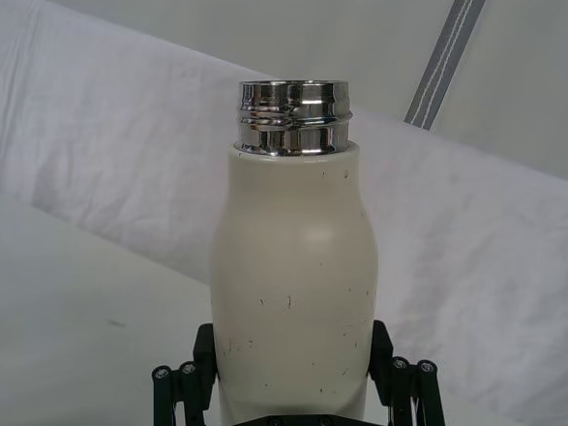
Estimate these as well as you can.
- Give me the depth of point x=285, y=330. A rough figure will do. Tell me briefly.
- Around 5 inches.
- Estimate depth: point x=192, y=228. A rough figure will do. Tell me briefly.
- The camera is 24 inches from point x=192, y=228.
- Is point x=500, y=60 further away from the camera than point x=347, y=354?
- Yes
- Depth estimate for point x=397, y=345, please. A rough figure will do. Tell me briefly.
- Maybe 22 inches.
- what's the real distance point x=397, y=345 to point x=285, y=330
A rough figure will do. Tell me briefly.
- Straight line: 19 inches.
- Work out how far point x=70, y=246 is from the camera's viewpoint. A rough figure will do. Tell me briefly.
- Maybe 20 inches.
